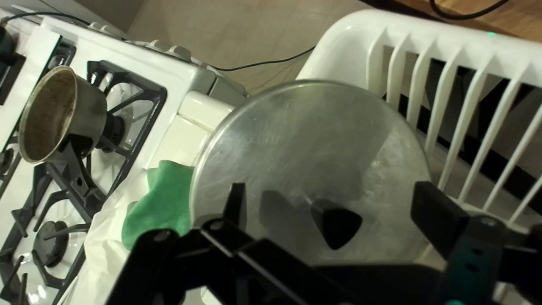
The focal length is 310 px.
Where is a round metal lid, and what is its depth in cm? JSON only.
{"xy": [316, 144], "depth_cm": 18.2}
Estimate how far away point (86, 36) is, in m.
0.694
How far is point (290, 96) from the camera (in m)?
0.176
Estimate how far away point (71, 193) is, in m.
0.537
